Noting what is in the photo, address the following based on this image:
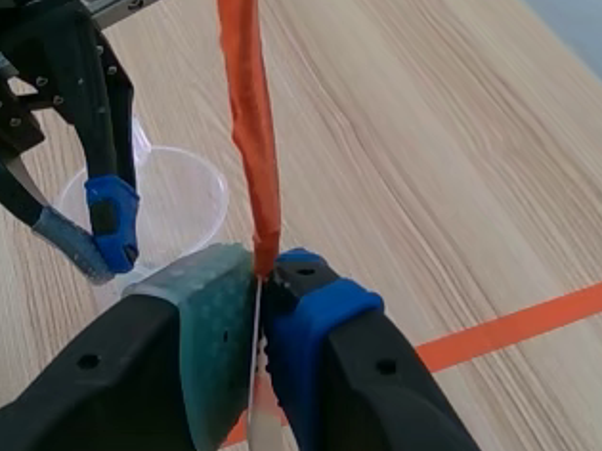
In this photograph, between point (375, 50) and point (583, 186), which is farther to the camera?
point (375, 50)

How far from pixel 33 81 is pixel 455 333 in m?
0.292

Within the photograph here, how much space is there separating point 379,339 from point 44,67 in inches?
8.24

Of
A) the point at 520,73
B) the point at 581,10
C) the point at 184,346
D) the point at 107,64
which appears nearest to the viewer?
the point at 184,346

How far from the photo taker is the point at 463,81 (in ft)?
2.006

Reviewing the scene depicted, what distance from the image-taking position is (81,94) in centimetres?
25.5

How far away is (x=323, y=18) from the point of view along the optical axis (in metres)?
0.670

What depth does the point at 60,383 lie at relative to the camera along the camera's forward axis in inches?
3.29

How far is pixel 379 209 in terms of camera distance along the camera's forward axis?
0.526 m

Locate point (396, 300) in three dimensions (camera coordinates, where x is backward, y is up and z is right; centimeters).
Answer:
(-47.6, -4.9, 6.1)

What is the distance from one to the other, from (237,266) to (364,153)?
0.452 m

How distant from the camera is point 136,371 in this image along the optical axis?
0.293 ft

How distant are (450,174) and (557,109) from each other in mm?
116

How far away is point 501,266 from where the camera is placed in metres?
0.491

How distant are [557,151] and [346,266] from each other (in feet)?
0.632

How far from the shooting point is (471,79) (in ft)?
2.011

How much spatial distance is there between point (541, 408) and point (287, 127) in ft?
0.928

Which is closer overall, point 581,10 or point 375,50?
point 375,50

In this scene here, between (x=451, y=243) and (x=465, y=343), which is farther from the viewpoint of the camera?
(x=451, y=243)

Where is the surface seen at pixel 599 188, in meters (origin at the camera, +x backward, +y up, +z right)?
(-0.533, 0.027, 0.216)

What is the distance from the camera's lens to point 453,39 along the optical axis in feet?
2.126

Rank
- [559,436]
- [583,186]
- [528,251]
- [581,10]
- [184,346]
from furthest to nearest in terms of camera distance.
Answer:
[581,10] → [583,186] → [528,251] → [559,436] → [184,346]

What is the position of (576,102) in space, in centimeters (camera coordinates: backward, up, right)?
(-59.2, 9.8, 22.0)
